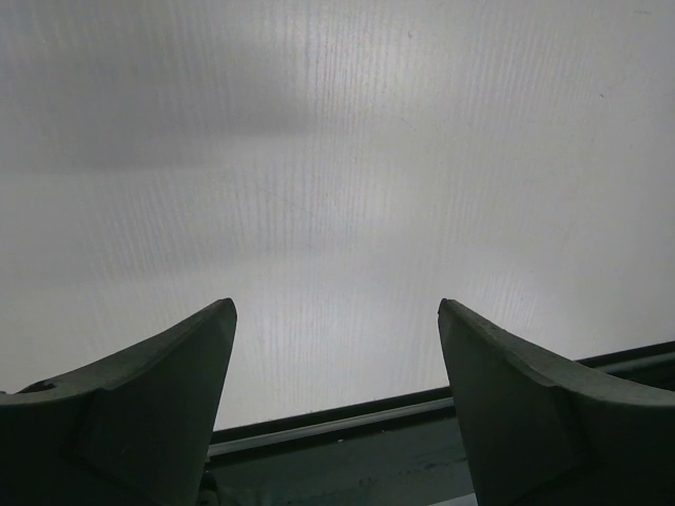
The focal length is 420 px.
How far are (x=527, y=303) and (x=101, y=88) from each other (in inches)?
11.71

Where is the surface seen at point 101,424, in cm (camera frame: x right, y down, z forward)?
(-3.9, 2.7, 6.8)

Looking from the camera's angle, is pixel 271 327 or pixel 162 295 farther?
pixel 271 327

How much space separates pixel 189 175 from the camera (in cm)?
19.7

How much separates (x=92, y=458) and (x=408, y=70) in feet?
0.647

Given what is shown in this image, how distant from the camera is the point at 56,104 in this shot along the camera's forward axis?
169mm

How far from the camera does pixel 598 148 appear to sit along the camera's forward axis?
0.839 feet

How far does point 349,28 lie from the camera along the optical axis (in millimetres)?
184

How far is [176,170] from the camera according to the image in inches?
7.66

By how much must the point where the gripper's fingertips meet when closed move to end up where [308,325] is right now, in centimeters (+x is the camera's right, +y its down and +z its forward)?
(-1.8, 2.5, 11.4)

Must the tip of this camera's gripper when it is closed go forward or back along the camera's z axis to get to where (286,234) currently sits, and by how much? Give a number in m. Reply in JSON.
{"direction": "forward", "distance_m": 0.077}

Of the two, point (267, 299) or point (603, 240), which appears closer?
point (267, 299)

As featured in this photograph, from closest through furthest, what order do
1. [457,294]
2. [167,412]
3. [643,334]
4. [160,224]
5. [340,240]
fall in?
[167,412] → [160,224] → [340,240] → [457,294] → [643,334]

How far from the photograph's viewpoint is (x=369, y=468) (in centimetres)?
36.0

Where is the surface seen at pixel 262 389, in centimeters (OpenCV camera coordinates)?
(-5.3, 8.8, 28.1)

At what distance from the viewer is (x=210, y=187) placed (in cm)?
20.3

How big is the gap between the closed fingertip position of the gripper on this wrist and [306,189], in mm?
88

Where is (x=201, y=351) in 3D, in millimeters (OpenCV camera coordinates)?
(-39, 26, 116)

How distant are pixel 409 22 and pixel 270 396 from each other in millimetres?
241

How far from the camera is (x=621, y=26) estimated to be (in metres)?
0.220

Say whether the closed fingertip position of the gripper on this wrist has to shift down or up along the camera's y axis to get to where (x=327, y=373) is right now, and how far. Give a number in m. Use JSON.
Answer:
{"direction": "down", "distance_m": 0.063}

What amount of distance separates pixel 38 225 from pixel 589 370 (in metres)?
0.222

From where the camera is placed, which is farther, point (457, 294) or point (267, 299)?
point (457, 294)

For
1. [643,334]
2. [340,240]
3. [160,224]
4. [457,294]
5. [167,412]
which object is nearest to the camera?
[167,412]

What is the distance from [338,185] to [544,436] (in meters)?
0.168

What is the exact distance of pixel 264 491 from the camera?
1.104 feet

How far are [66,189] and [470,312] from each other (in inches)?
7.13
